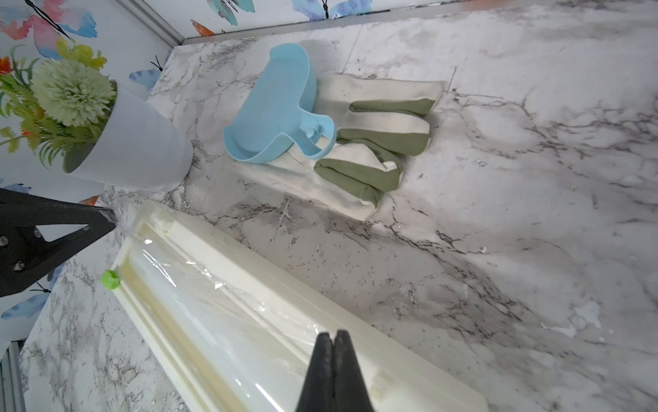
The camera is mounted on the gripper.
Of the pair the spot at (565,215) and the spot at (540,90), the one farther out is the spot at (540,90).
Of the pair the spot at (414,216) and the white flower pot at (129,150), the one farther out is the white flower pot at (129,150).
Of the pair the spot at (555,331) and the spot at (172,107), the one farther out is the spot at (172,107).
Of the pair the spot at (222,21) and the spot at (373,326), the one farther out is the spot at (222,21).
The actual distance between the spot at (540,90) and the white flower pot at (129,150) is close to 43 centimetres.
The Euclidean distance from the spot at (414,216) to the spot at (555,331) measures 11 centimetres.
